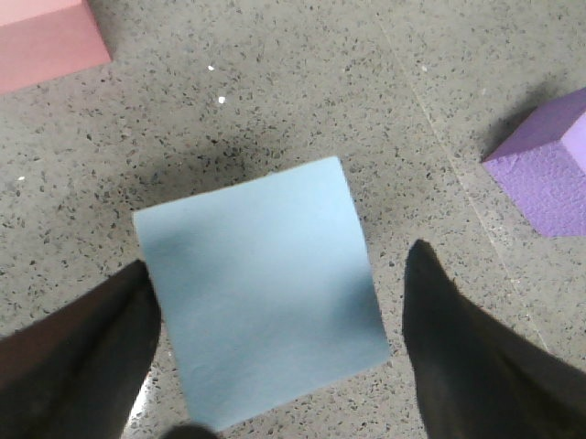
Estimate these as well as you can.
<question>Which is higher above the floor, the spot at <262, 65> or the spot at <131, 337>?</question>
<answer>It's the spot at <131, 337>.</answer>
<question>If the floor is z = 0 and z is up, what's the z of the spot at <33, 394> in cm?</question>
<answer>Its height is 16.5 cm.</answer>
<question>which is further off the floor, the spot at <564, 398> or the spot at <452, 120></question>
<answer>The spot at <564, 398> is higher.</answer>
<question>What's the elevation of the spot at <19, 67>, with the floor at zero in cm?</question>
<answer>It's 2.2 cm up.</answer>
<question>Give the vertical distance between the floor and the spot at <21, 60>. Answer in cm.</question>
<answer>It's 2.8 cm up.</answer>
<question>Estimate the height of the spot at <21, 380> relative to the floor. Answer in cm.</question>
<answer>It's 16.6 cm up.</answer>
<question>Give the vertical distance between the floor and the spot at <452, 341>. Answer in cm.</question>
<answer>Its height is 15.5 cm.</answer>
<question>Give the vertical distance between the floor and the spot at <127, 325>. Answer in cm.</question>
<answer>Its height is 13.7 cm.</answer>
